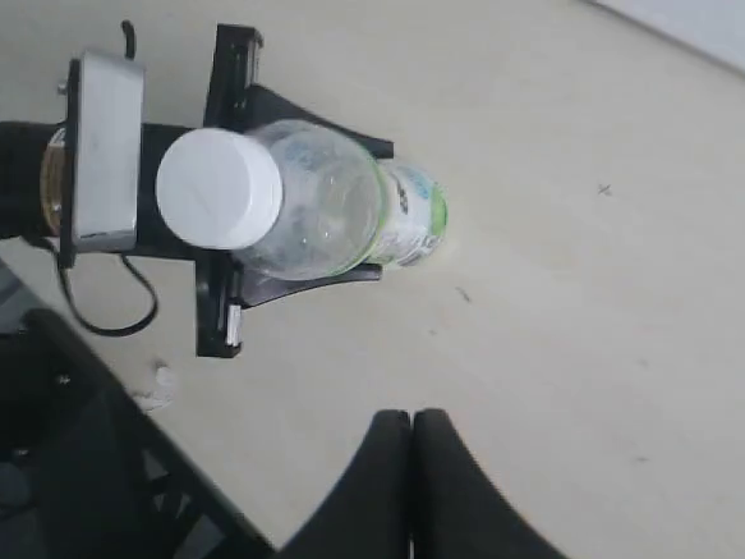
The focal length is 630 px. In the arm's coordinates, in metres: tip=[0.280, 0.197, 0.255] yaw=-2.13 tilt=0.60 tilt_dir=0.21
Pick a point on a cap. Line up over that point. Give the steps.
Cap: at (219, 188)
Spot straight below the gripper: (599, 368)
Gap right in the picture ~ -0.092 m
Gap up in the picture ~ 0.068 m
Picture right, in the arm's axes = (cos(yaw), sin(yaw)) = (cos(-2.13), sin(-2.13)) = (-0.531, -0.848)
Picture up, in the arm's axes = (-sin(yaw), cos(yaw)) = (0.848, -0.531)
Move = gap right * picture right + gap up * picture up = -0.092 * (-0.531, -0.848) + 0.068 * (0.848, -0.531) = (0.107, 0.042) m
Goal = tip + move = (0.280, 0.197) + (0.107, 0.042) = (0.387, 0.239) m
Length of the move = sqrt(0.107**2 + 0.042**2) = 0.115 m
Lined up already (within 0.02 m)? 0.115 >= 0.02, so no
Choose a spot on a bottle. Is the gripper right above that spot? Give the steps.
Bottle: at (286, 195)
Spot straight below the gripper: (599, 368)
Gap right in the picture ~ -0.085 m
Gap up in the picture ~ 0.071 m
Picture right, in the arm's axes = (cos(yaw), sin(yaw)) = (cos(-2.13), sin(-2.13)) = (-0.531, -0.848)
Picture up, in the arm's axes = (-sin(yaw), cos(yaw)) = (0.848, -0.531)
Move = gap right * picture right + gap up * picture up = -0.085 * (-0.531, -0.848) + 0.071 * (0.848, -0.531) = (0.105, 0.034) m
Goal = tip + move = (0.280, 0.197) + (0.105, 0.034) = (0.385, 0.231) m
Length of the move = sqrt(0.105**2 + 0.034**2) = 0.110 m
Lined up (within 0.02 m)? 0.110 >= 0.02, so no
